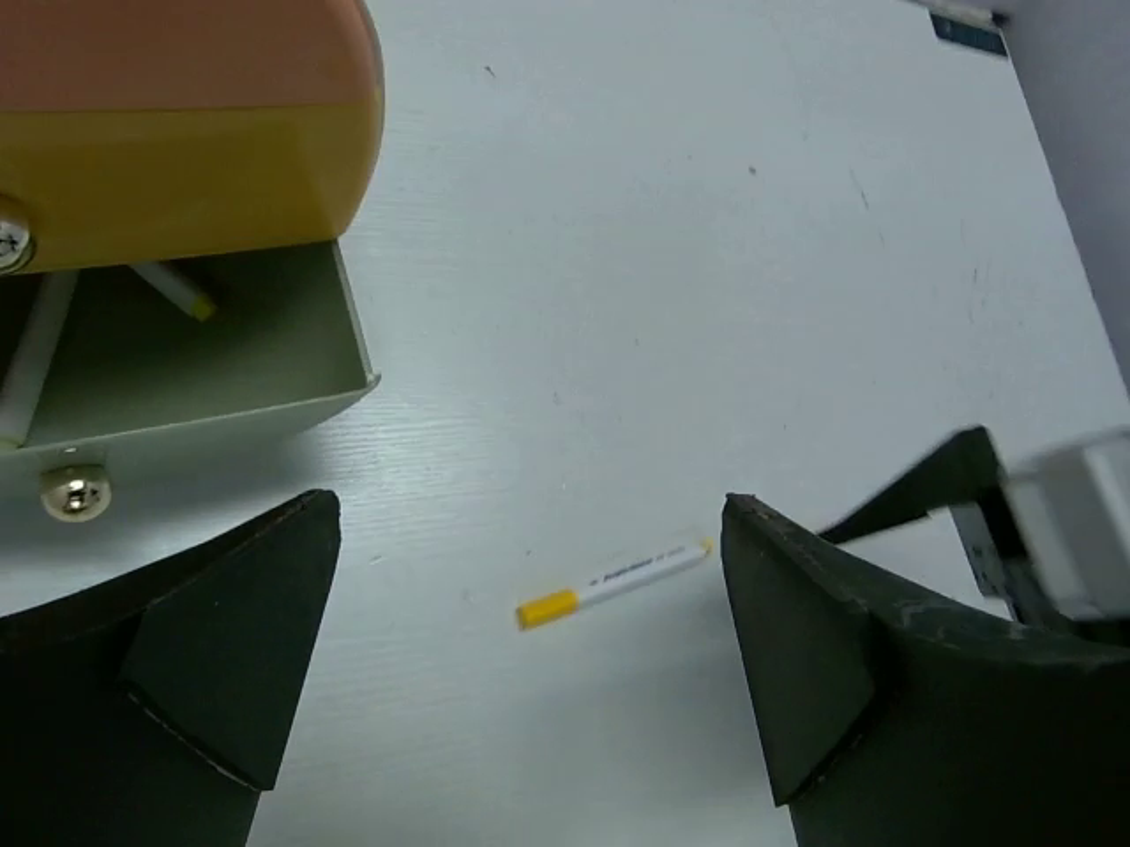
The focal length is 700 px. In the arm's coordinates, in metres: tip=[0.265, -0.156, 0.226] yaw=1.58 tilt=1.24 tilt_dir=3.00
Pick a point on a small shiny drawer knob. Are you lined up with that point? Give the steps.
Small shiny drawer knob: at (76, 494)
Going straight down, the gripper lands at: (362, 593)
Error right in the image ≈ -0.114 m
Error up in the image ≈ 0.025 m
Image right, in the arm's axes = (cos(yaw), sin(yaw)) = (cos(1.58), sin(1.58)) = (-0.009, 1.000)
Image up, in the arm's axes = (-sin(yaw), cos(yaw)) = (-1.000, -0.009)
Move = error right · image right + error up · image up = -0.114 · (-0.009, 1.000) + 0.025 · (-1.000, -0.009) = (-0.024, -0.114) m
Goal = tip + move = (0.265, -0.156) + (-0.024, -0.114) = (0.241, -0.270) m
Length of the move = √((-0.024)² + (-0.114)²) = 0.116 m
Lined up (within 0.02 m)? 0.116 ≥ 0.02, so no
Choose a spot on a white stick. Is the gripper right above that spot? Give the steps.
White stick: at (29, 366)
Going straight down, the gripper lands at: (362, 593)
Error right in the image ≈ -0.146 m
Error up in the image ≈ 0.081 m
Image right, in the arm's axes = (cos(yaw), sin(yaw)) = (cos(1.58), sin(1.58)) = (-0.009, 1.000)
Image up, in the arm's axes = (-sin(yaw), cos(yaw)) = (-1.000, -0.009)
Move = error right · image right + error up · image up = -0.146 · (-0.009, 1.000) + 0.081 · (-1.000, -0.009) = (-0.080, -0.147) m
Goal = tip + move = (0.265, -0.156) + (-0.080, -0.147) = (0.185, -0.303) m
Length of the move = √((-0.080)² + (-0.147)²) = 0.167 m
Lined up (within 0.02 m)? 0.167 ≥ 0.02, so no
